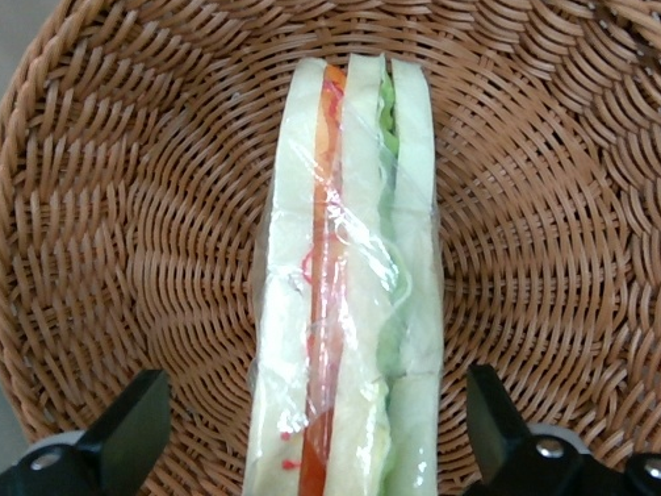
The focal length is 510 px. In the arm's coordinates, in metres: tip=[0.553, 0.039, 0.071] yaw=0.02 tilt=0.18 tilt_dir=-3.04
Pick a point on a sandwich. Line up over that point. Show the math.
Sandwich: at (348, 299)
Where the gripper would land: (314, 351)
Offset right in the picture ≈ 0.016 m
Offset up in the picture ≈ 0.027 m
Picture right, in the arm's axes = (cos(yaw), sin(yaw)) = (cos(0.02), sin(0.02)) = (1.000, 0.020)
Picture up, in the arm's axes = (-sin(yaw), cos(yaw)) = (-0.020, 1.000)
Move = offset right × picture right + offset up × picture up = 0.016 × (1.000, 0.020) + 0.027 × (-0.020, 1.000) = (0.015, 0.027) m
New position = tip + move = (0.553, 0.039) + (0.015, 0.027) = (0.568, 0.066) m
Length of the move = √(0.015² + 0.027²) = 0.031 m
Lined up already (within 0.02 m)? 0.031 ≥ 0.02, so no
